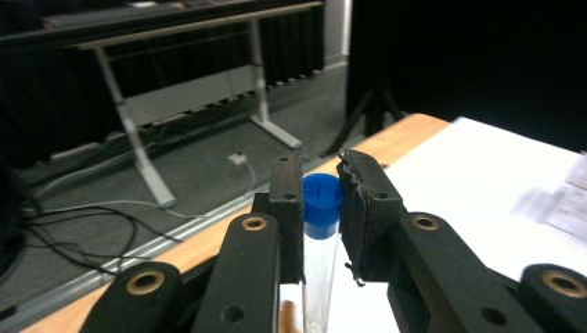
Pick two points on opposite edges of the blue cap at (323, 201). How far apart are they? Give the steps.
Real size ≈ 2.1 cm
Opposite edges: (323, 174), (323, 237)
Size in the image = 237 - 174 = 63 px
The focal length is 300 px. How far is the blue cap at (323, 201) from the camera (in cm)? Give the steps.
Depth = focal length × real size / size in the image = 300 × 2.1 / 63 = 10.0 cm
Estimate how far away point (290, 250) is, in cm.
8.1
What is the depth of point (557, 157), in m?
0.489
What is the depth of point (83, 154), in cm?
176.4
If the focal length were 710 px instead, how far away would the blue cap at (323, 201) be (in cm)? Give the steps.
Depth = focal length × real size / size in the image = 710 × 2.1 / 63 = 23.7 cm
